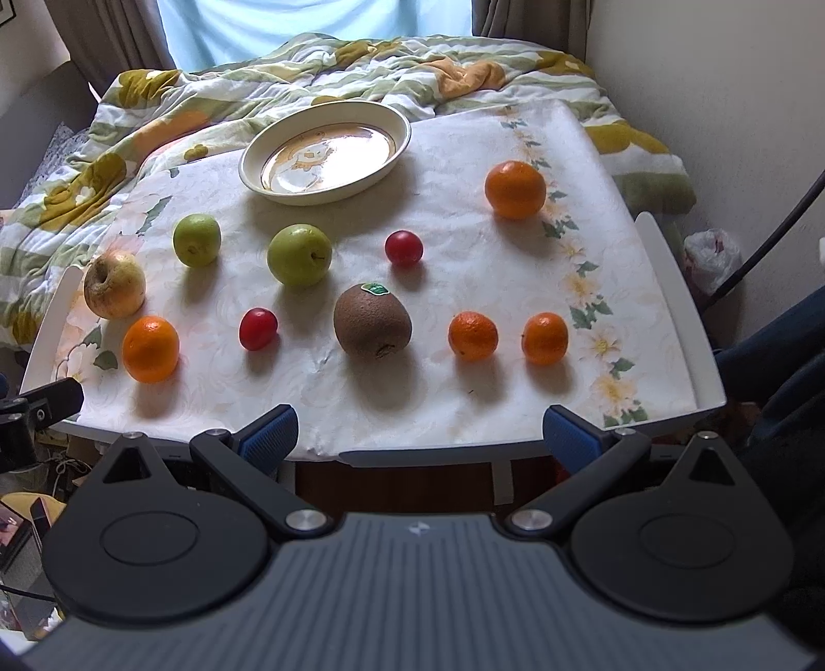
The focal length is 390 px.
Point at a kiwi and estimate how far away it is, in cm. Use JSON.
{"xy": [370, 322], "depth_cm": 25.1}
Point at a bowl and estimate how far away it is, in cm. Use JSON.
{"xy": [325, 152], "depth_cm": 41.1}
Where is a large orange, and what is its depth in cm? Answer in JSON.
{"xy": [150, 343], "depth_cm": 24.9}
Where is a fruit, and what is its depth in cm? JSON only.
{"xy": [514, 185], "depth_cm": 31.1}
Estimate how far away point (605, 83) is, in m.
1.01
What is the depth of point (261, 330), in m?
0.27
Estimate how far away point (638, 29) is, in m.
0.72
